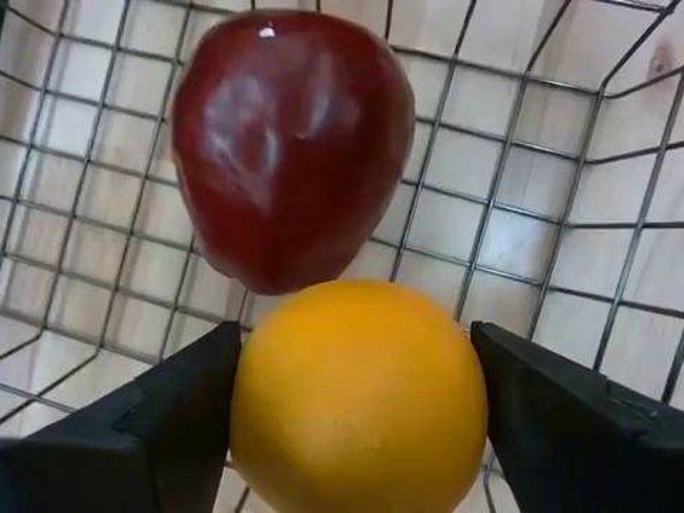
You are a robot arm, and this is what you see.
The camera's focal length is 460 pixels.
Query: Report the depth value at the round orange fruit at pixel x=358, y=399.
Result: approximately 3.0 in
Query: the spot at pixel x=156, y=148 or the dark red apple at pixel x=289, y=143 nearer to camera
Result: the dark red apple at pixel x=289, y=143
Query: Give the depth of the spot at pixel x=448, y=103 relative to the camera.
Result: approximately 7.3 in
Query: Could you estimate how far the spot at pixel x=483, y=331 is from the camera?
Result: approximately 4.0 in
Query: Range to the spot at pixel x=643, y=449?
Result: approximately 2.3 in
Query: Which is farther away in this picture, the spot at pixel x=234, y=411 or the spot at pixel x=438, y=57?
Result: the spot at pixel x=438, y=57
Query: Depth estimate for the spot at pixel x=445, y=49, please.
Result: approximately 7.3 in
